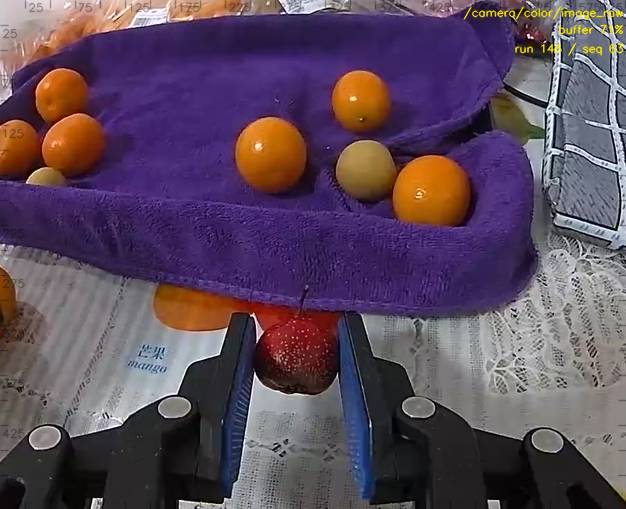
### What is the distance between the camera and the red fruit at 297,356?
11.1 cm.

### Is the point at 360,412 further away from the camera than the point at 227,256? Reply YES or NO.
NO.

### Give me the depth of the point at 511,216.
13.1 cm.

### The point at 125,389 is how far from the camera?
14.2 cm.

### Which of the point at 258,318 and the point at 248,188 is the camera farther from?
The point at 248,188.

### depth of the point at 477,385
13.2 cm.

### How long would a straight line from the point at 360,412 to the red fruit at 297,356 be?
3.2 cm.

